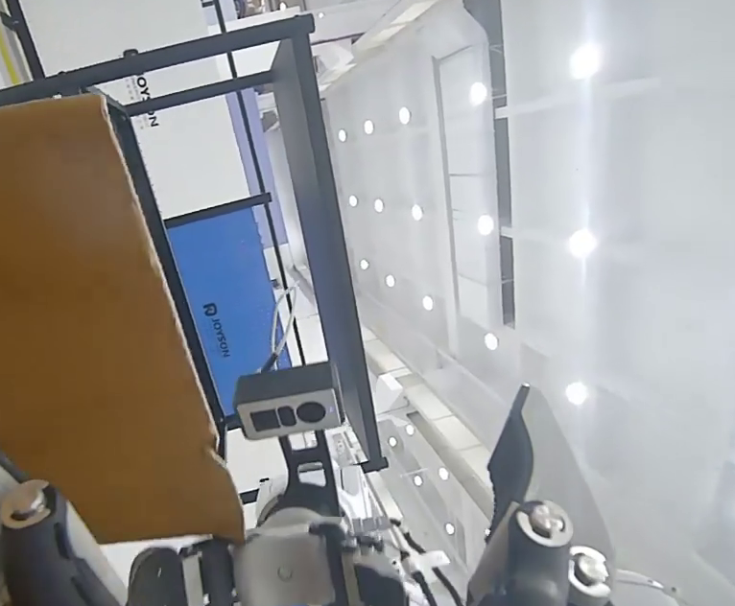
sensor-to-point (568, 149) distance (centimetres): 475
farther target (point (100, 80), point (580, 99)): point (580, 99)
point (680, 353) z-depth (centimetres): 441
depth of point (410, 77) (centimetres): 583
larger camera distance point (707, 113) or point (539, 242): point (539, 242)
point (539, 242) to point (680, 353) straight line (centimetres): 167
